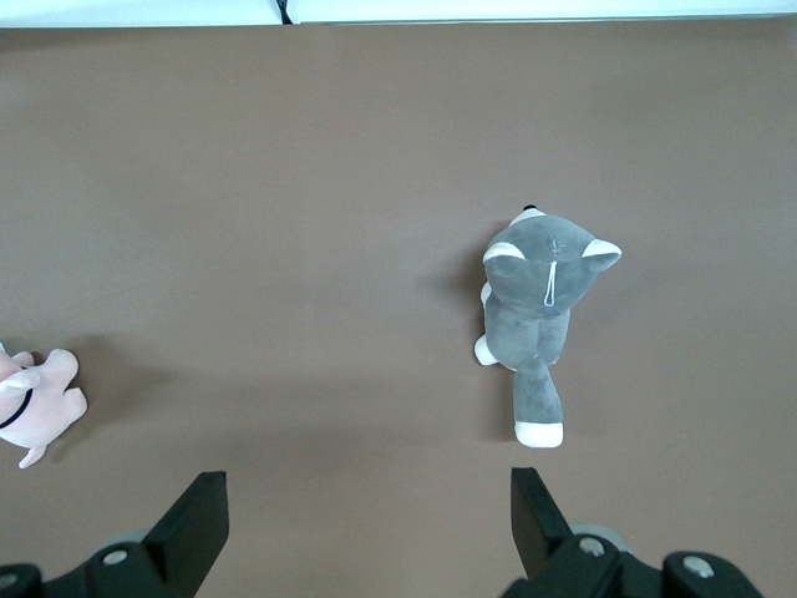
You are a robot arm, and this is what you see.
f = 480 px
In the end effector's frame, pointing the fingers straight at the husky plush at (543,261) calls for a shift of 16 centimetres right and 6 centimetres up.
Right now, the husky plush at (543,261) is 37 centimetres from the gripper tips.
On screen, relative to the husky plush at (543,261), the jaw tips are lower.
